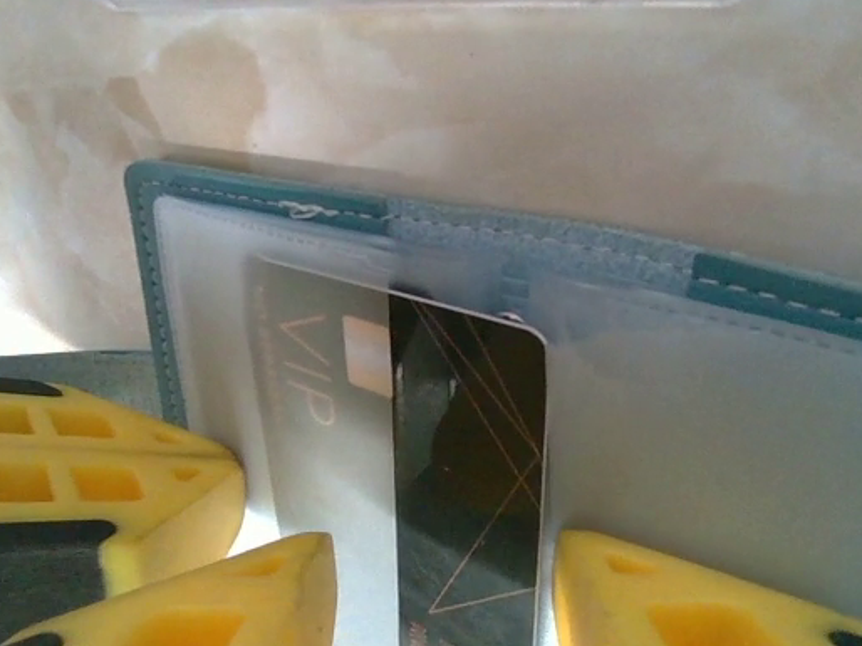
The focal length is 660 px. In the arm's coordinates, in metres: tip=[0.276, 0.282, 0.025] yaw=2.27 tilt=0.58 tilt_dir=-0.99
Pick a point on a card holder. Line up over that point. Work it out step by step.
Card holder: at (763, 423)
Spot straight below the gripper: (473, 531)
Offset right in the image ≈ 0.035 m
Offset up in the image ≈ 0.027 m
Image right, in the arm's axes = (cos(yaw), sin(yaw)) = (cos(2.27), sin(2.27)) = (-0.644, 0.765)
Image up, in the arm's axes = (-sin(yaw), cos(yaw)) = (-0.765, -0.644)
Move = offset right × image right + offset up × image up = 0.035 × (-0.644, 0.765) + 0.027 × (-0.765, -0.644) = (-0.043, 0.009) m
Target = tip + move = (0.276, 0.282) + (-0.043, 0.009) = (0.233, 0.291) m
Distance to move = √((-0.043)² + 0.009²) = 0.044 m
Lined up before the move (within 0.02 m)? 0.044 ≥ 0.02, so no
